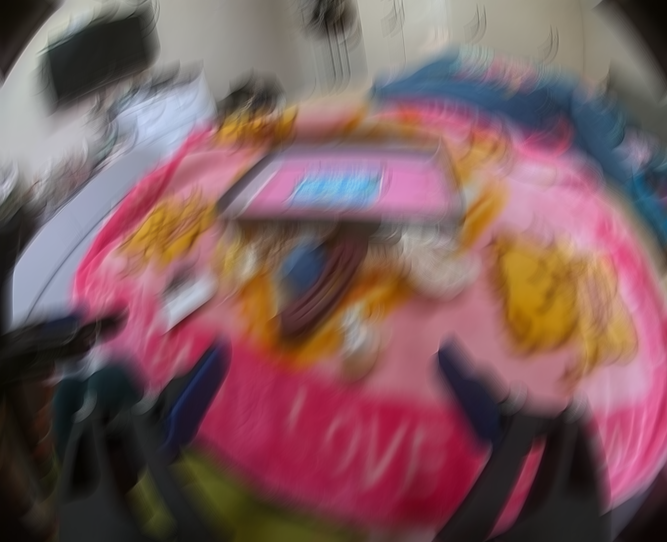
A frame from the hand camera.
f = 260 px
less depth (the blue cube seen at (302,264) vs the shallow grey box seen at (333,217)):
The blue cube
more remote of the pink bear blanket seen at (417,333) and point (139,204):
Point (139,204)
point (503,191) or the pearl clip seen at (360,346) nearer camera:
The pearl clip seen at (360,346)
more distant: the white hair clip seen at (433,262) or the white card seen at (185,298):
The white card
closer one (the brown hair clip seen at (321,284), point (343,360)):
Point (343,360)
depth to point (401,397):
0.162 meters
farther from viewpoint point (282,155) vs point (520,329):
Point (282,155)
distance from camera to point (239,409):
0.172 meters
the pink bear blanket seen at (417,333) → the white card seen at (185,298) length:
0.228 meters
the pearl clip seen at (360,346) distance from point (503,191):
0.340 meters
